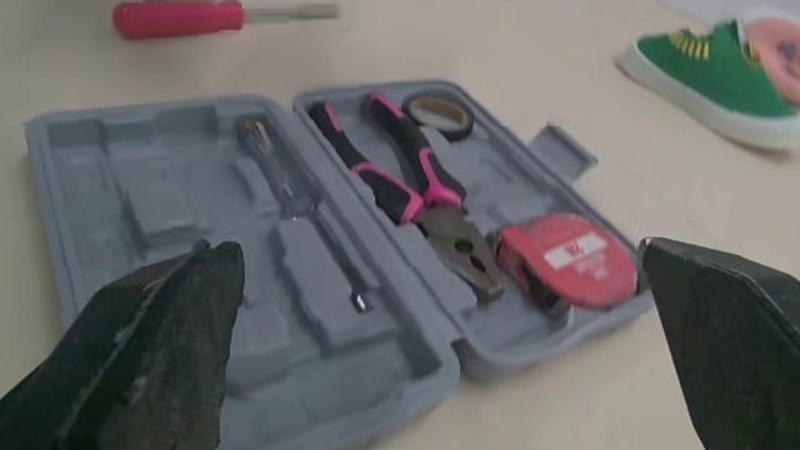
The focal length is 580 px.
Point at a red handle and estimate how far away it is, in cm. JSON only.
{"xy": [157, 16], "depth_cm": 36.8}
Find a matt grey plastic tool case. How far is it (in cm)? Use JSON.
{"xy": [136, 181], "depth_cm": 24.8}
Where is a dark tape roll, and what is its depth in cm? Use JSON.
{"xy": [443, 104], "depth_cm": 35.9}
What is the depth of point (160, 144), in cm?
27.8
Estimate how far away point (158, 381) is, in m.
0.064
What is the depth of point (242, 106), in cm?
30.4
